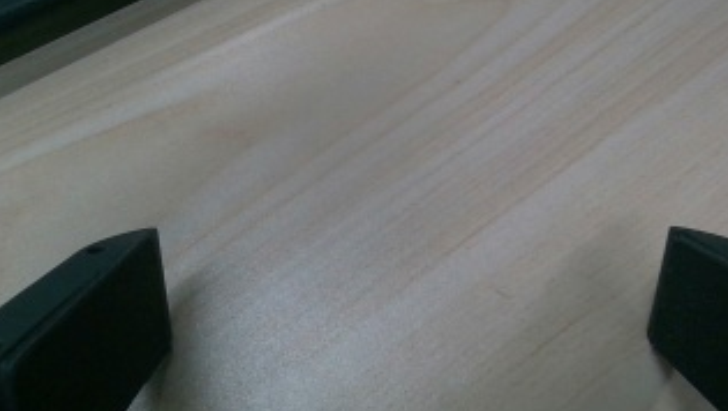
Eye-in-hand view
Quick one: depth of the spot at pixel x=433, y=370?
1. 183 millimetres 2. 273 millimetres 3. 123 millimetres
3.
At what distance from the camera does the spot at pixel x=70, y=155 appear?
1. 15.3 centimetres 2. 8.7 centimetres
1.
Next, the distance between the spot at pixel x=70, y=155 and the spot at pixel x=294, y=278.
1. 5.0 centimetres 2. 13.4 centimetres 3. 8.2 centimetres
3.
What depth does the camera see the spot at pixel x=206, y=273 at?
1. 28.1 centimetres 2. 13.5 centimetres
2.
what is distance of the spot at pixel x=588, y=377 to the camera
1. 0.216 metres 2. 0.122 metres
2.
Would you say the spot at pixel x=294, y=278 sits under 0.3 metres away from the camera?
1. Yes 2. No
1.
